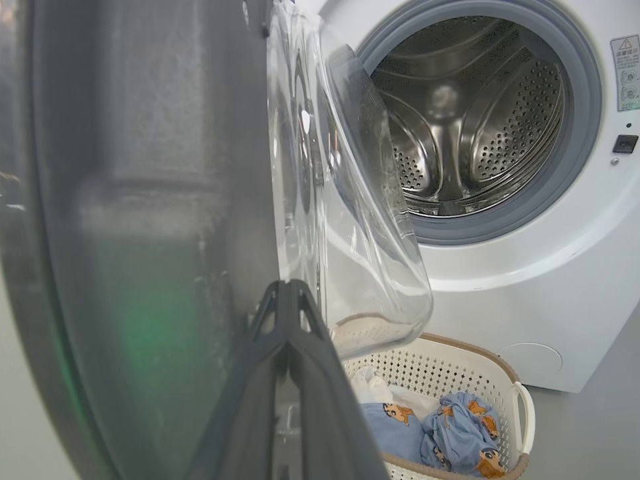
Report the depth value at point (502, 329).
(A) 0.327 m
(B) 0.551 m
B

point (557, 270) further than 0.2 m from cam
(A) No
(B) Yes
B

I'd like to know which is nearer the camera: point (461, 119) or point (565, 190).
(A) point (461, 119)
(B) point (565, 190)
B

